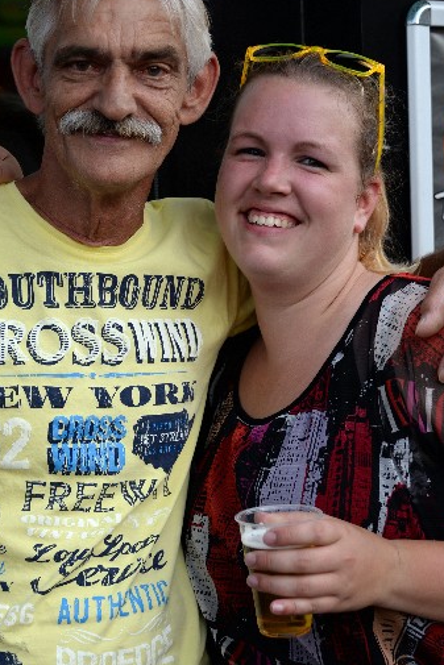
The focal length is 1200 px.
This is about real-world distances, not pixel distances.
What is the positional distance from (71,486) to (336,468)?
1.66 feet

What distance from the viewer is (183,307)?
2528mm

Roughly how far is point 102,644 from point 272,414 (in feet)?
1.80

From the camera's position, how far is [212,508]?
2452 mm

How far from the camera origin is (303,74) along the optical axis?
2.43 metres

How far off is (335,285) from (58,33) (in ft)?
2.51

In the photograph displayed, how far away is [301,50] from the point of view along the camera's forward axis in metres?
2.48

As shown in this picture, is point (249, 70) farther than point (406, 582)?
Yes

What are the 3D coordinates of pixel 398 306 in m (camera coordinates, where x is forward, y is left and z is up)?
(2.35, -0.34, 0.05)

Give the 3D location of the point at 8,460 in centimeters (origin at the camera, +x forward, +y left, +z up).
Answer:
(229, 41, -24)

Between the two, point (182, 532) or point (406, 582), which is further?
point (182, 532)

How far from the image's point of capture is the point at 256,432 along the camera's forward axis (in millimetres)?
2397

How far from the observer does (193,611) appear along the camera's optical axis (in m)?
2.50

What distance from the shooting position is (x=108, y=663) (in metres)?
2.28

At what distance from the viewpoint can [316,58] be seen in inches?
96.3

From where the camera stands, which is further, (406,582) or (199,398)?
(199,398)

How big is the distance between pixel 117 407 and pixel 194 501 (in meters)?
0.28

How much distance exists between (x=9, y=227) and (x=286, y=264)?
22.4 inches

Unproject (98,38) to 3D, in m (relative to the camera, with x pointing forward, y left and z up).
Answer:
(2.39, 0.25, 0.59)

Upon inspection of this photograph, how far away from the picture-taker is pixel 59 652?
7.36ft

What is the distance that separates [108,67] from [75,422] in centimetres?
72
